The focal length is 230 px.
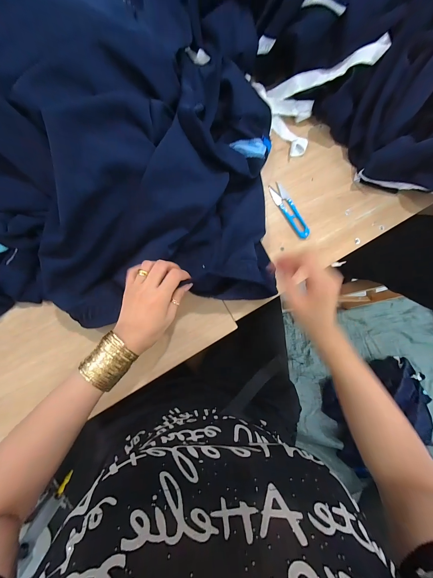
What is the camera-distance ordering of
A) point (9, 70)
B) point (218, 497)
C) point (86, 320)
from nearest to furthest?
point (218, 497), point (9, 70), point (86, 320)

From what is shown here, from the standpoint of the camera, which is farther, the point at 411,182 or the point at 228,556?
the point at 411,182

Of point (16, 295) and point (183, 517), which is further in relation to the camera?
point (16, 295)

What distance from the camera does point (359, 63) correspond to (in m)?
0.377

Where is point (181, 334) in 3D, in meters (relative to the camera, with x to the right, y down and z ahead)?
(-0.062, 0.081, 0.407)

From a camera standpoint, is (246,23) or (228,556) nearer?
(228,556)

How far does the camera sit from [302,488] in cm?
18.1

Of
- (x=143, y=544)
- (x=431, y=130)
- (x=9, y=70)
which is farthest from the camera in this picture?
(x=431, y=130)

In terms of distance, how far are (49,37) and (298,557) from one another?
492mm

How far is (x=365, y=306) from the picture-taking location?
4.134 ft

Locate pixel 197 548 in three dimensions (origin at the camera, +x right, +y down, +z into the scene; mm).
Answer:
(-12, 165, 145)

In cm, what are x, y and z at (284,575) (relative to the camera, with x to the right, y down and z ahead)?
(4.2, 17.6, 14.1)

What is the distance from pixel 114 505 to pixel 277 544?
4.46 inches

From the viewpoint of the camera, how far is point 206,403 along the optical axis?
0.372 metres

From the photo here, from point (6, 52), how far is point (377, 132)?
1.768ft

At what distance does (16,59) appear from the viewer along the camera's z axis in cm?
23.4

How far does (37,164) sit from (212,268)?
0.260 meters

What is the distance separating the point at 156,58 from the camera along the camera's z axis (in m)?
0.300

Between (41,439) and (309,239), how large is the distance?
486 millimetres

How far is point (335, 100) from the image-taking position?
41.0 cm

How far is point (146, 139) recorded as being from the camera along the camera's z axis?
30.2 centimetres

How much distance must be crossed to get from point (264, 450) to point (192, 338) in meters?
0.229

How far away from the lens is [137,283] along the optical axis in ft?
0.993
